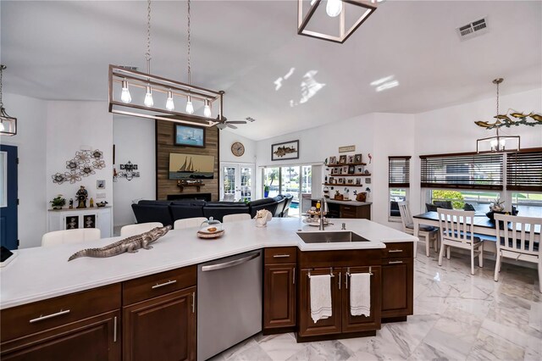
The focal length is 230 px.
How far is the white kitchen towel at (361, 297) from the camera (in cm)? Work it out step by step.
Opposite edges: (360, 272), (360, 315)
Actual span ≈ 36.9 cm
Span in pixels = 315 − 272 = 43 px
Distance = focal length × actual span ÷ span in pixels = 230 × 36.9 ÷ 43 = 197.4 cm
